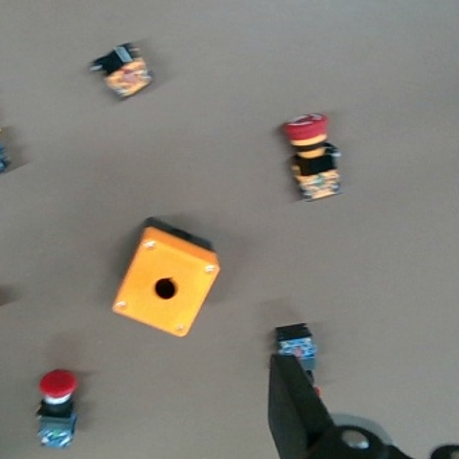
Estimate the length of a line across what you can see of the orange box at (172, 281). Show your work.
Physical span: about 7.4 cm
Edges: (131, 264), (207, 295)
Apparent span = sqrt((207 - 131)^2 + (295 - 264)^2) = 82 px
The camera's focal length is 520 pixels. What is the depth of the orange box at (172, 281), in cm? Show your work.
Depth = focal length * physical span / apparent span = 520 * 7.4 / 82 = 46.9 cm
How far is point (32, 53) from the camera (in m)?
0.48
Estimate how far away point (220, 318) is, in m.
0.55
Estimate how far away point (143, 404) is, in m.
0.58
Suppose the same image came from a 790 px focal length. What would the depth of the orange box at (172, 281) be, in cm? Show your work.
Depth = focal length * physical span / apparent span = 790 * 7.4 / 82 = 71.3 cm
